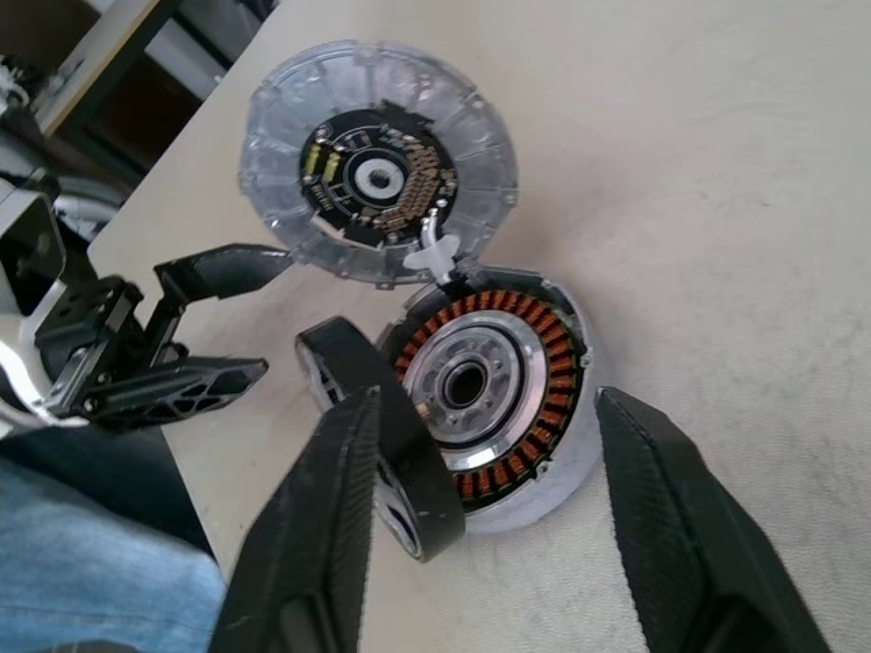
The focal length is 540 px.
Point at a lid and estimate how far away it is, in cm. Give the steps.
Position in the image: (379, 169)
Opposite edges: (245, 142), (515, 187)
Size in pixels = √((515 - 245)² + (187 - 142)²) = 274 px
True size ≈ 8.2 cm
Distance from the camera = focal length · true size / size in pixels = 540 · 8.2 / 274 = 16.2 cm
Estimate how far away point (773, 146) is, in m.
0.185
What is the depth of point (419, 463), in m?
0.134
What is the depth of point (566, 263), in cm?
20.8
